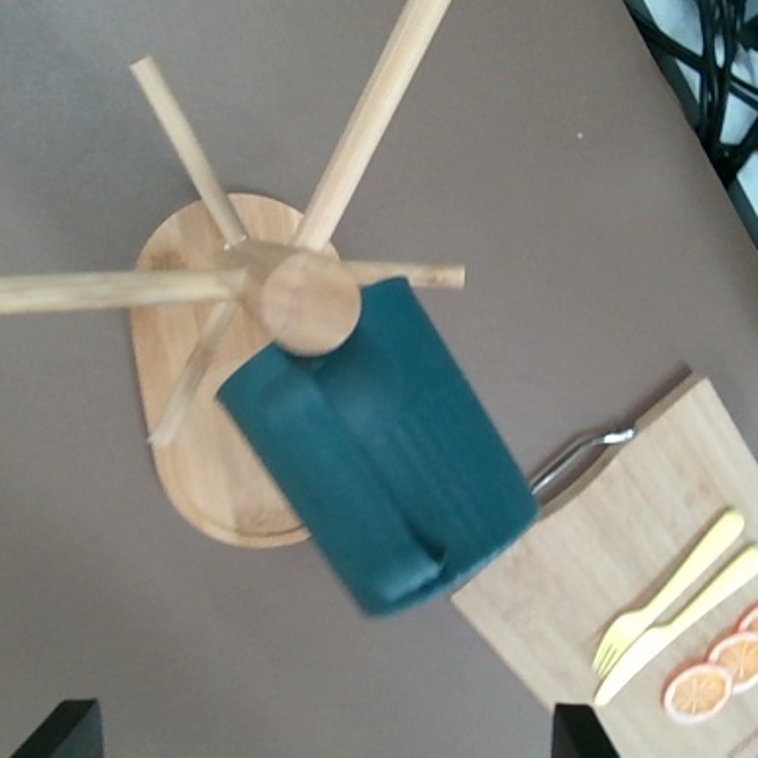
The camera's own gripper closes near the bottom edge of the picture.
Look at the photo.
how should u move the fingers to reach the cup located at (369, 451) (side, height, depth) Shift 1 centimeter to the right, 6 centimeters up and 7 centimeters forward.
